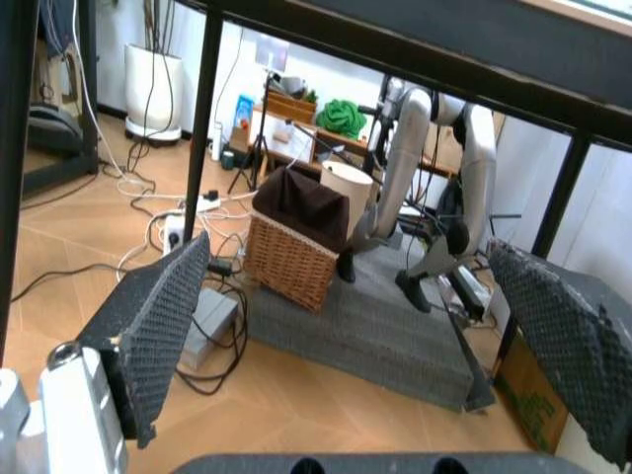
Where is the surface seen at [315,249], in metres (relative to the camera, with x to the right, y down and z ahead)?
(0.003, 0.027, 1.042)

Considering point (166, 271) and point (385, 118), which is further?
point (385, 118)

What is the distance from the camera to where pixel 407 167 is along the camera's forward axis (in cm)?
105.6

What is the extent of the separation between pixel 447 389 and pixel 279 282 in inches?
24.68

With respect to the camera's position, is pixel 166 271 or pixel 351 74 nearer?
pixel 166 271

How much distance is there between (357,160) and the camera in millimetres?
2270

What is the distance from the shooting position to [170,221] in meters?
1.223

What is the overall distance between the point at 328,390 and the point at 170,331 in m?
0.993

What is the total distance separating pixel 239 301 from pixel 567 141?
151.2 cm

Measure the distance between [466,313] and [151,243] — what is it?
141.8 cm

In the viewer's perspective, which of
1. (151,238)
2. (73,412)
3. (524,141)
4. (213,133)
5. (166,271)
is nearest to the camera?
(73,412)

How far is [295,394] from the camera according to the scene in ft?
3.184

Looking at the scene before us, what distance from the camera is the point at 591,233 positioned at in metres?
1.199

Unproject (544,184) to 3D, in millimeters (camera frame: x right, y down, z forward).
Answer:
(1157, -203, 1602)

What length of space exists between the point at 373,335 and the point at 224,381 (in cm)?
49.7

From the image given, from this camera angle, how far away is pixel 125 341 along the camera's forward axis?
0.229 ft

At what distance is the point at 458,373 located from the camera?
1.056 metres

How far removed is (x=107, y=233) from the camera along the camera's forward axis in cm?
135.0

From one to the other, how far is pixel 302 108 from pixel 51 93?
1566 mm

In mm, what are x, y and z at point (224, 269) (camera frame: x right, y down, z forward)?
(-378, 97, 1345)

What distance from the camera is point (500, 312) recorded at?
5.449 feet

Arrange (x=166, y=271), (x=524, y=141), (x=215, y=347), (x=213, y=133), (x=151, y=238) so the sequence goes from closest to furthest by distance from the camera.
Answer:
(x=166, y=271), (x=215, y=347), (x=151, y=238), (x=524, y=141), (x=213, y=133)

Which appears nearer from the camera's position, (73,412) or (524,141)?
(73,412)
